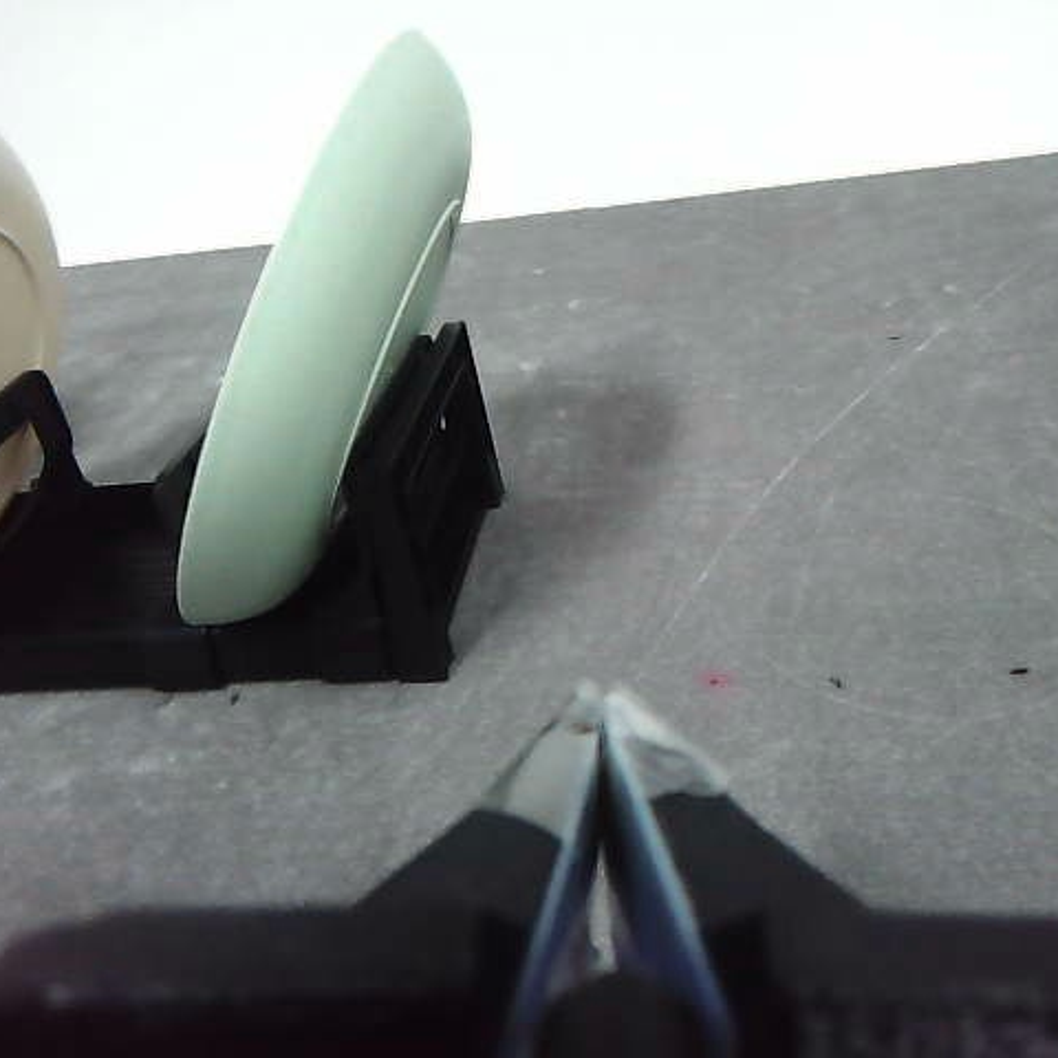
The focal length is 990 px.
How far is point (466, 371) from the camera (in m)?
0.385
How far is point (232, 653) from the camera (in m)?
0.328
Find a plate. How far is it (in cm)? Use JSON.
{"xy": [349, 285], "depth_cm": 24.7}
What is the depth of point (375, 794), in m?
0.286
